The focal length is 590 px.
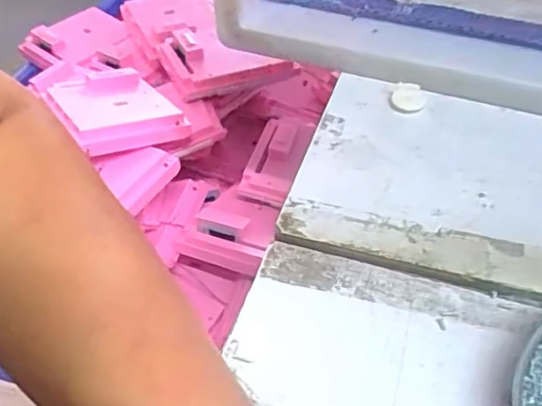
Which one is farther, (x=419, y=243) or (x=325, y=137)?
(x=325, y=137)

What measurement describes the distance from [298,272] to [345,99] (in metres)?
0.155

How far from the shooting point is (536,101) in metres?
0.400

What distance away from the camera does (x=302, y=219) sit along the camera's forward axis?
0.340 m

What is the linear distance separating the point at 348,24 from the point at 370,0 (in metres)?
0.037

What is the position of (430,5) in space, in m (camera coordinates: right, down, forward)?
(0.124, -0.153, 0.462)

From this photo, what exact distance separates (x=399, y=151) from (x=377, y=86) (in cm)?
7.2

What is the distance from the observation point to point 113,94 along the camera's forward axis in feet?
2.323

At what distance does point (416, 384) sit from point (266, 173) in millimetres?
448

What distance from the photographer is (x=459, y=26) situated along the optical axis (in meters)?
0.436

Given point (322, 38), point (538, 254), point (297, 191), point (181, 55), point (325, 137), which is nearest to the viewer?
point (538, 254)

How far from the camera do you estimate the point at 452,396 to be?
0.272m

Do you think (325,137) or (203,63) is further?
(203,63)

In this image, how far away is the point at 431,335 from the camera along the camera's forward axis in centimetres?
29.3

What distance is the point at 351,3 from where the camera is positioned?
47.2 centimetres

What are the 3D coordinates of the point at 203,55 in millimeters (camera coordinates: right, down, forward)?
(-88, -191, 760)

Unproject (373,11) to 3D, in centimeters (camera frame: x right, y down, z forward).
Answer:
(7.9, -14.7, 45.7)

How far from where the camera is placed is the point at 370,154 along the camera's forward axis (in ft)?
1.241

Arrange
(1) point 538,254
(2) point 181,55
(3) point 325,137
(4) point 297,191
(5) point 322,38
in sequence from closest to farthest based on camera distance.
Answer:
(1) point 538,254
(4) point 297,191
(3) point 325,137
(5) point 322,38
(2) point 181,55

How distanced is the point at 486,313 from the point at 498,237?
4.7 cm

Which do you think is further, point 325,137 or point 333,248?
point 325,137

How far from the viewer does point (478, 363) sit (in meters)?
0.282

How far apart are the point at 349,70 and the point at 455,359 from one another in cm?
23.6
